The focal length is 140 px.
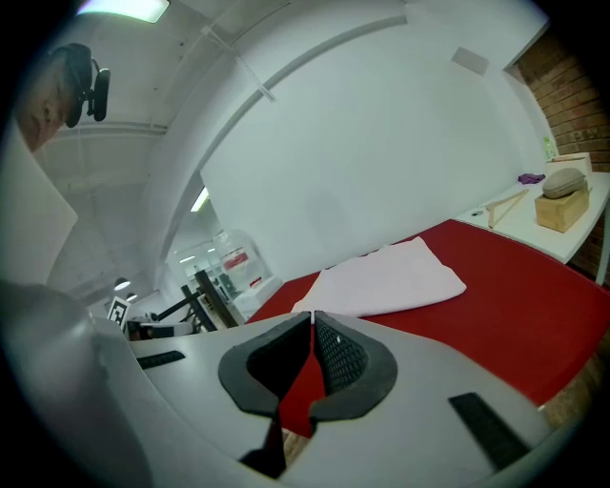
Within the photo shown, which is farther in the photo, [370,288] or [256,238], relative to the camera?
[256,238]

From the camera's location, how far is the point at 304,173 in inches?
32.35

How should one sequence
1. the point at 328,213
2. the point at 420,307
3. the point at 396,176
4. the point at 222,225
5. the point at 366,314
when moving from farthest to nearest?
the point at 222,225 → the point at 328,213 → the point at 396,176 → the point at 366,314 → the point at 420,307

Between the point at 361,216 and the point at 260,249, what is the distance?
78.6 cm

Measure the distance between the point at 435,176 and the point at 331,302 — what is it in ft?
2.627

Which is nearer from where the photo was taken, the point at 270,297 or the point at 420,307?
the point at 420,307

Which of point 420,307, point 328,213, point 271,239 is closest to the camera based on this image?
point 420,307

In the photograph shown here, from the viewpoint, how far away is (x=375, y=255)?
0.705 m

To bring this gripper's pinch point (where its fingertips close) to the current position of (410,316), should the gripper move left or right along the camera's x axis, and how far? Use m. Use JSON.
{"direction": "right", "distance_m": 0.235}

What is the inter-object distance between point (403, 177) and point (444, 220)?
1.057ft

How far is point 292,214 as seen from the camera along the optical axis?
92.3 centimetres

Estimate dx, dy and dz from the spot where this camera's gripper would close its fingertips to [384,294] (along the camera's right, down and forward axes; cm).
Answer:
(22.6, 10.5, 28.8)

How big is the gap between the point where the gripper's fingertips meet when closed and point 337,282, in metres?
0.555

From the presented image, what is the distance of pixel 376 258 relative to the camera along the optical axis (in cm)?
66.8

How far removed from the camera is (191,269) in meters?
3.258

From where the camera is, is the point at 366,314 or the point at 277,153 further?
the point at 277,153

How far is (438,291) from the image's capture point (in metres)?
0.274

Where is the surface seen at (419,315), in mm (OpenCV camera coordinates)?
(246, 167, 261)

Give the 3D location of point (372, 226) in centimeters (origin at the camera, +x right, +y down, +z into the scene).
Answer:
(33.5, -8.6, 76.4)

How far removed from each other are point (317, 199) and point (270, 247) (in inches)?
20.08

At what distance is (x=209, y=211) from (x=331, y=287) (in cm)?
425.7

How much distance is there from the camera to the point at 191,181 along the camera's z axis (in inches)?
47.99

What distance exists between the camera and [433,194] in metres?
0.600

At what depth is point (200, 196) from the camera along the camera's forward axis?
2760mm

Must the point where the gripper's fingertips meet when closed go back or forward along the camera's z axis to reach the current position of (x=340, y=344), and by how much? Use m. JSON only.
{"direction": "back", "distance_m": 0.034}

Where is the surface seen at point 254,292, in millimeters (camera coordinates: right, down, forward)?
(-391, 340, 901)

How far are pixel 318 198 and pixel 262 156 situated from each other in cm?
51.6
